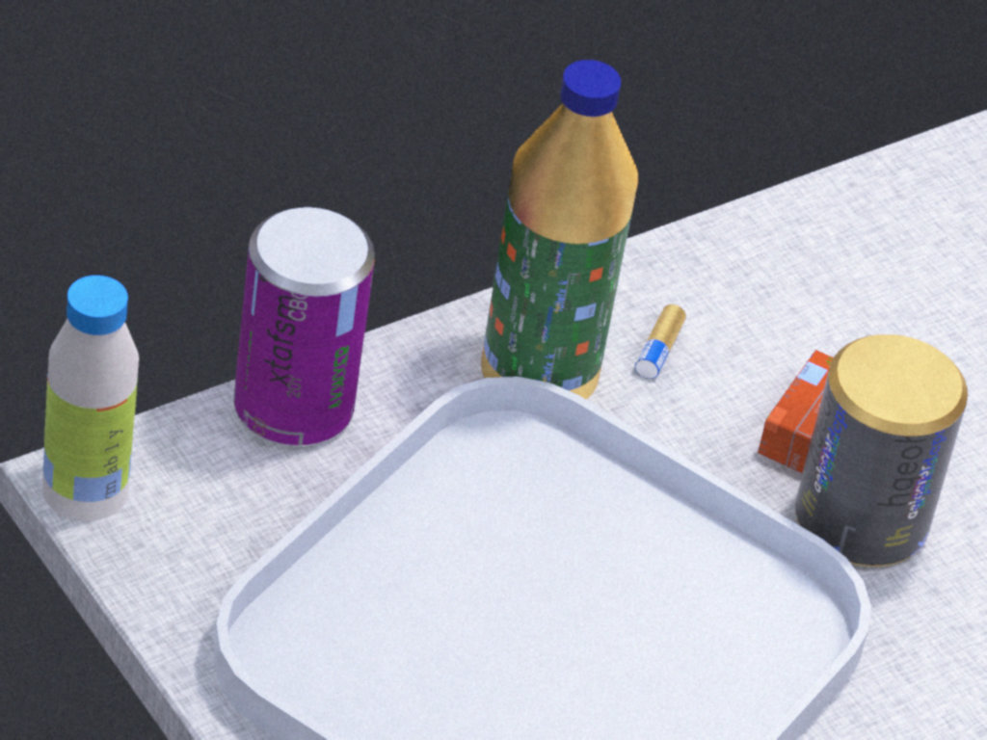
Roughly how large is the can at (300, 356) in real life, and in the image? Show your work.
Physical size ≈ 13.2 cm
Opposite edges: (292, 445), (315, 208)
Size in pixels = √((315 − 292)² + (445 − 208)²) = 238 px
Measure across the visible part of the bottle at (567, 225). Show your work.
Physical size ≈ 6.6 cm
Opposite edges: (505, 213), (626, 237)
Size in pixels = √((626 − 505)² + (237 − 213)²) = 123 px
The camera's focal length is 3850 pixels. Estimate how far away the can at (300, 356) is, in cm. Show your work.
Distance = focal length × physical size ÷ size in pixels = 3850 × 13.2 ÷ 238 = 213.5 cm
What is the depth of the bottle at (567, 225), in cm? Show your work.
Distance = focal length × physical size ÷ size in pixels = 3850 × 6.6 ÷ 123 = 206.6 cm
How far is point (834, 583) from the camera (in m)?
2.044
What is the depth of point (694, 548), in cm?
205.6
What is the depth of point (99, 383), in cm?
195.2
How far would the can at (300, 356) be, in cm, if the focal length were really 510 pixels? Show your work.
Distance = focal length × physical size ÷ size in pixels = 510 × 13.2 ÷ 238 = 28.3 cm
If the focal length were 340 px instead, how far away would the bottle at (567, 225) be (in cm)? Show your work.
Distance = focal length × physical size ÷ size in pixels = 340 × 6.6 ÷ 123 = 18.2 cm
